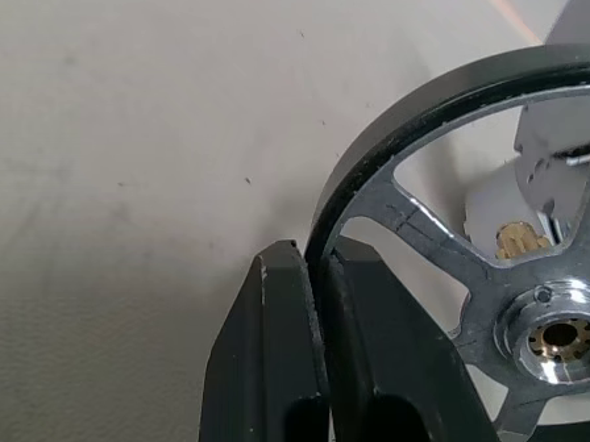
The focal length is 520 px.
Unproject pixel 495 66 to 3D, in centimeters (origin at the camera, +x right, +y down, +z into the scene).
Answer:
(3.0, -2.3, 7.8)

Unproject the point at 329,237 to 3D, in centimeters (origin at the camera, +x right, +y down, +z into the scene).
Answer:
(0.6, 0.3, 8.9)

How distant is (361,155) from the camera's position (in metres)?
0.082

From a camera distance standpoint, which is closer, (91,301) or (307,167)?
(91,301)

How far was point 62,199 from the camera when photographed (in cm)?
9.3

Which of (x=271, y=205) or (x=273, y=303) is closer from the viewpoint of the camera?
(x=273, y=303)

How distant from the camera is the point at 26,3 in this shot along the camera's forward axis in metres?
0.101

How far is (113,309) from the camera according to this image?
0.091 m

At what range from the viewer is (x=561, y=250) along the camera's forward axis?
8.8 centimetres

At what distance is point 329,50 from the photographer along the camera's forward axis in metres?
0.174

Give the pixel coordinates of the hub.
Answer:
[561,337]

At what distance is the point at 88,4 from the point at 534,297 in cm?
10.8

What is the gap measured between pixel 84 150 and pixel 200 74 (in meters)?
0.040

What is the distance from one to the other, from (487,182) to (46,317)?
16.3 centimetres

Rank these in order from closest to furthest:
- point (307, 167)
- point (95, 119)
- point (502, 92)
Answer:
point (502, 92) → point (95, 119) → point (307, 167)

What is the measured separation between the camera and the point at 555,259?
89mm

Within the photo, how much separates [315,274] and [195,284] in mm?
26

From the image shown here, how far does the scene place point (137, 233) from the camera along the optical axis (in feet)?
0.328
